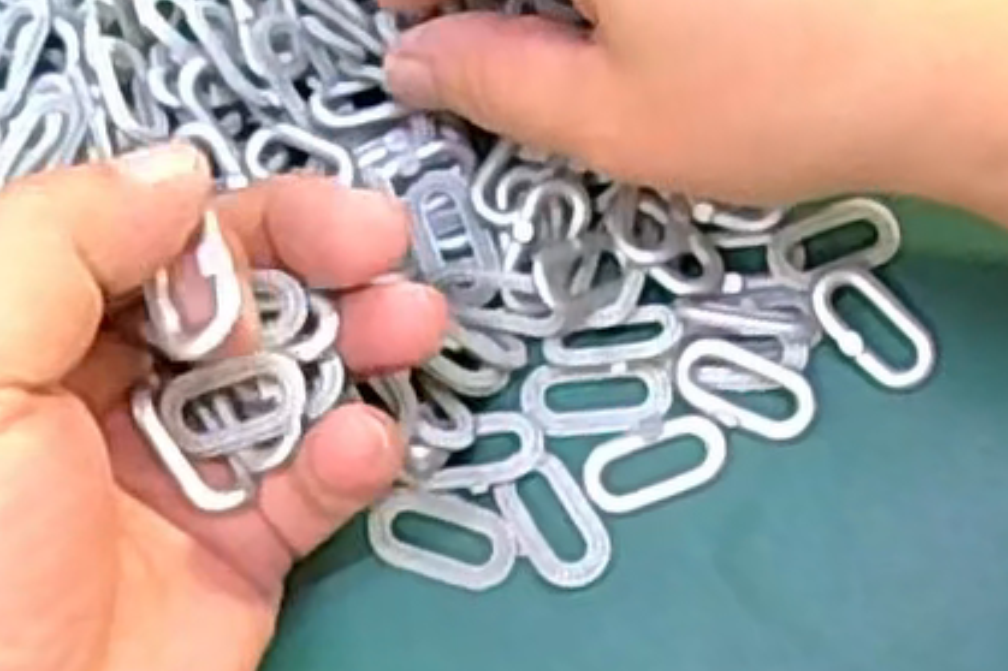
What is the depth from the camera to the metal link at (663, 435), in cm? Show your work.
Edge pixels: (584, 489), (726, 440)
True size parallel to the image plane ~ 2.7 cm
Size in the image = sqrt((726 - 584)**2 + (489 - 440)**2) = 150 px
Focal length ~ 1550 px
Depth = focal length * true size / size in the image = 1550 * 2.7 / 150 = 27.9 cm
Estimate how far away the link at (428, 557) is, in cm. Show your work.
Edge pixels: (369, 513), (516, 561)
True size parallel to the image plane ~ 2.8 cm
Size in the image = sqrt((516 - 369)**2 + (561 - 513)**2) = 155 px
Depth = focal length * true size / size in the image = 1550 * 2.8 / 155 = 28.0 cm
